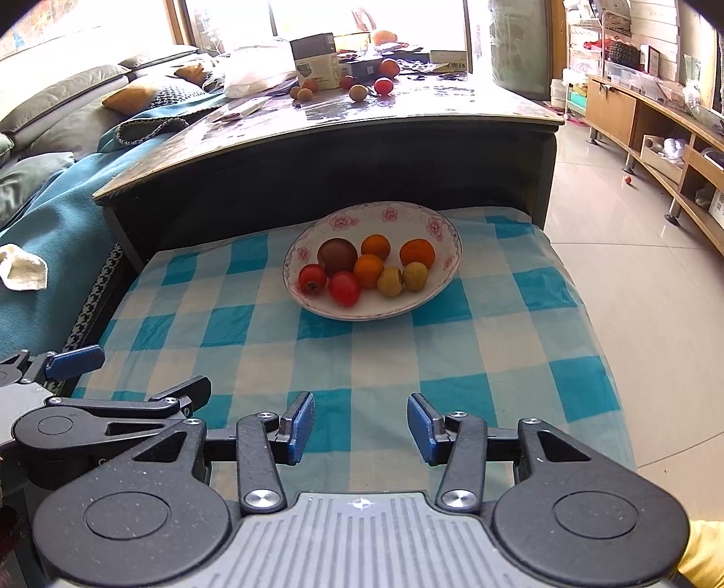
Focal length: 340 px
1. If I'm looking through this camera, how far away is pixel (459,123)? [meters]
About 0.300 meters.
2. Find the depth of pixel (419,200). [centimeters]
About 39.2 centimeters.
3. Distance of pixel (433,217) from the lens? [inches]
About 13.9 inches.
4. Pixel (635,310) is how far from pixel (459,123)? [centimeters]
About 64.3 centimeters.
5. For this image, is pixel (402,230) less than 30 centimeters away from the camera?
No.
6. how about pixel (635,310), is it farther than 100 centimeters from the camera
No.
